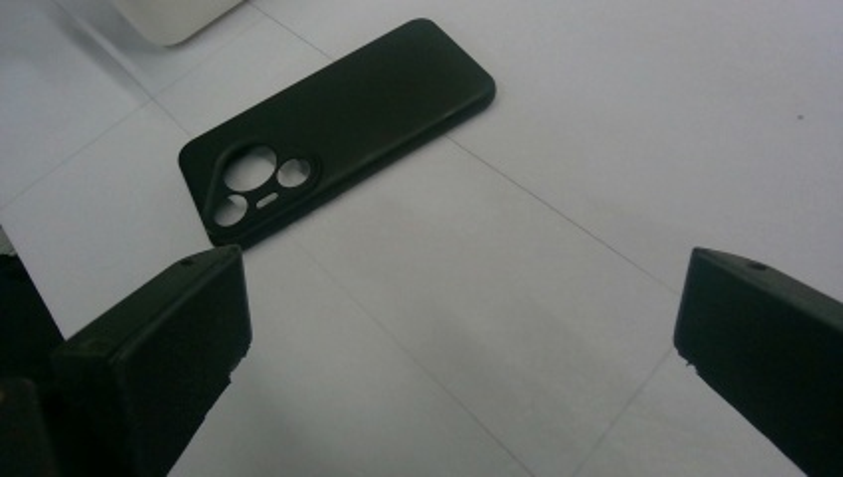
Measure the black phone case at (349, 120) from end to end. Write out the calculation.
Physical size ≈ 16.2 cm
Opposite edges: (197, 206), (468, 55)
Size in pixels = √((468 − 197)² + (206 − 55)²) = 310 px
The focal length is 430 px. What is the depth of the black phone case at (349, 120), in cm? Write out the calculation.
Depth = focal length × physical size / size in pixels = 430 × 16.2 / 310 = 22.5 cm
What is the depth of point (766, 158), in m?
0.20
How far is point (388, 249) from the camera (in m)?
0.20
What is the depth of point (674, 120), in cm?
21.2
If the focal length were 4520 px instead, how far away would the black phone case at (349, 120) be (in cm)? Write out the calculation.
Depth = focal length × physical size / size in pixels = 4520 × 16.2 / 310 = 236.2 cm
